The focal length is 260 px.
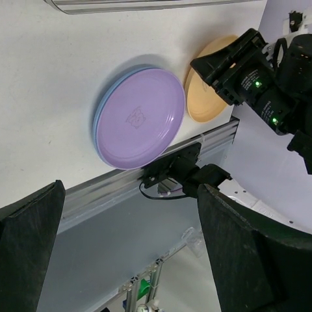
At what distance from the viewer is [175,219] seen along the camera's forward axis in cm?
87.3

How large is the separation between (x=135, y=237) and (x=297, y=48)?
61.5cm

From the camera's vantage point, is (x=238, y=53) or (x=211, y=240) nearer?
(x=211, y=240)

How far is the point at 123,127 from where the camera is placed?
47.2cm

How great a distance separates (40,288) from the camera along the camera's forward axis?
0.11 m

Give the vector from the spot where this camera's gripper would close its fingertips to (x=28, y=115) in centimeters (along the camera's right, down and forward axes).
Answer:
(-16.3, -7.6, 19.7)

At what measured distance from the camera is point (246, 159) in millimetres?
854

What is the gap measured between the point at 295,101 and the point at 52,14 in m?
0.32

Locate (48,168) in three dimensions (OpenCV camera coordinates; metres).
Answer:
(-0.180, 0.020, 0.413)

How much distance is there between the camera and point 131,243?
0.74 metres

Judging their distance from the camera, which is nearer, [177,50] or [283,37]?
[283,37]

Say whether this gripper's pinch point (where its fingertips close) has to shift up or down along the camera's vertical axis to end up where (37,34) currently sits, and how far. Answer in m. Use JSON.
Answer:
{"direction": "up", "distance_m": 0.168}

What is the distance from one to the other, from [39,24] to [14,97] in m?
0.10

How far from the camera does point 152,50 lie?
0.44m

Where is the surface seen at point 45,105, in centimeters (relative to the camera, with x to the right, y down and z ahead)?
(-15.9, -7.2, 35.5)

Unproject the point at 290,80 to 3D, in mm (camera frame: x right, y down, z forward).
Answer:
(162, -91, 314)

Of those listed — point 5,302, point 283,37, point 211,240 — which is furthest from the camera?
point 283,37

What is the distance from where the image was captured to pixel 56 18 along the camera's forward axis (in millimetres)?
308

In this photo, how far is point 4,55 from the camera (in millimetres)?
289

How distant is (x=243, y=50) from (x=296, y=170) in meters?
0.49

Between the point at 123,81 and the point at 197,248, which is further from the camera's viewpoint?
the point at 197,248

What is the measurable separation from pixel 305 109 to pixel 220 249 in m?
0.28

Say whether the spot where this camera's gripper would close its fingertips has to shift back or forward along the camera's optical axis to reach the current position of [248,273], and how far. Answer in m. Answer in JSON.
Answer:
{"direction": "back", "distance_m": 0.067}

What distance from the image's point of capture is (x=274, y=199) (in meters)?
0.83

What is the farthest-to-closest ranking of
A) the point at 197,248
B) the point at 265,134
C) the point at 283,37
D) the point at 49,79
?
the point at 197,248
the point at 265,134
the point at 283,37
the point at 49,79

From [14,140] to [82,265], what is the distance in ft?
1.32

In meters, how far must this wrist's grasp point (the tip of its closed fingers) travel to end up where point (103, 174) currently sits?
0.38
